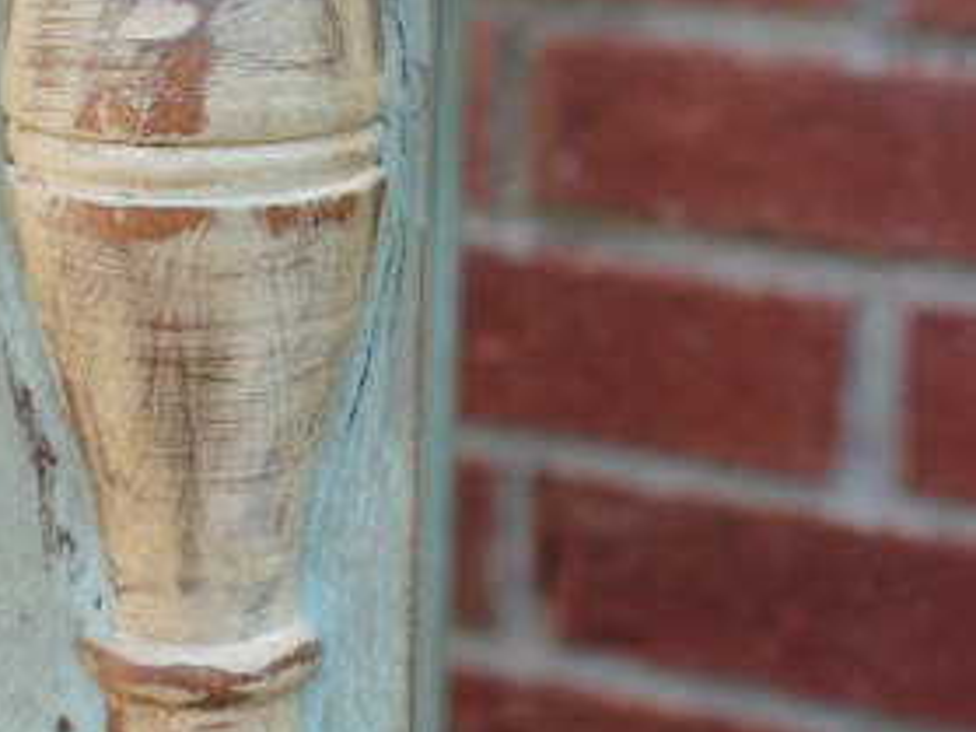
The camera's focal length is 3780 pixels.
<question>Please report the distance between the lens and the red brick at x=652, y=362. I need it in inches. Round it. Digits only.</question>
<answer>55</answer>
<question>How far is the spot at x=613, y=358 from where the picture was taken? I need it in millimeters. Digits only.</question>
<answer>1401</answer>
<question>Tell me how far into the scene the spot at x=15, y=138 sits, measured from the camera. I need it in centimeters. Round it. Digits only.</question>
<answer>81</answer>
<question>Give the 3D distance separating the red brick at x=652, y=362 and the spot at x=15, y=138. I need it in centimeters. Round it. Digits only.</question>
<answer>62</answer>
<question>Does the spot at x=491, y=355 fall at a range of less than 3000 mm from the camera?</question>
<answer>yes</answer>
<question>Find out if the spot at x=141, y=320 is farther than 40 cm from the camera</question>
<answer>yes</answer>
